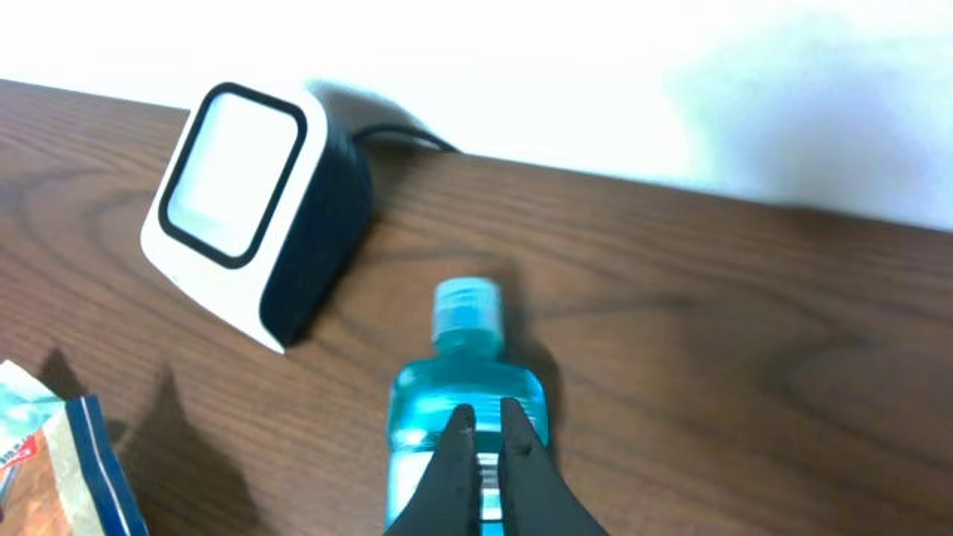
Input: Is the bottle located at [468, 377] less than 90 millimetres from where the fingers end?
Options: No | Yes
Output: No
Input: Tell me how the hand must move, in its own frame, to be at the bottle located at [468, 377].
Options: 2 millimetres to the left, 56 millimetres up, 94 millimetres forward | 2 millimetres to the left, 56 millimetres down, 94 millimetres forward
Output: 2 millimetres to the left, 56 millimetres down, 94 millimetres forward
